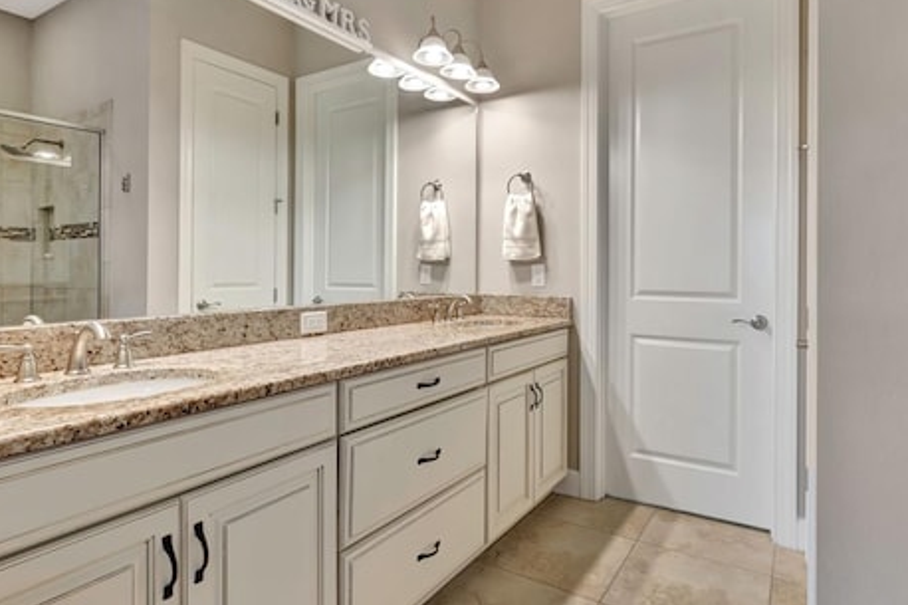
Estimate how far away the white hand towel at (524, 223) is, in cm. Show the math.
Edges: (522, 192), (522, 263)
Real size ≈ 36.1 cm
Size in pixels = 263 − 192 = 71 px
Focal length ≈ 540 px
Depth = focal length × real size / size in pixels = 540 × 36.1 / 71 = 274.6 cm
